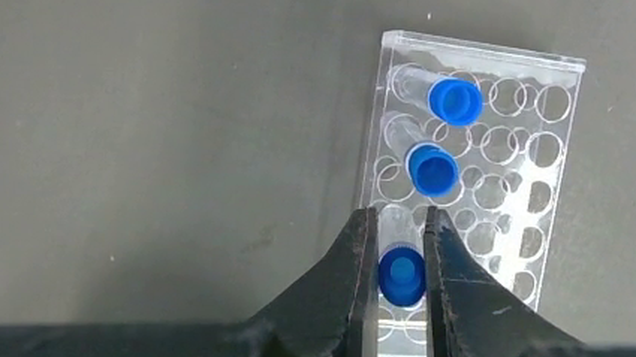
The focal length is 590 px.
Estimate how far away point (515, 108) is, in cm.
25.4
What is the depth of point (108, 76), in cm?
22.7
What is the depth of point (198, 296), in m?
0.248
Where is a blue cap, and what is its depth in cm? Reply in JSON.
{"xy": [454, 97], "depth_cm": 16.5}
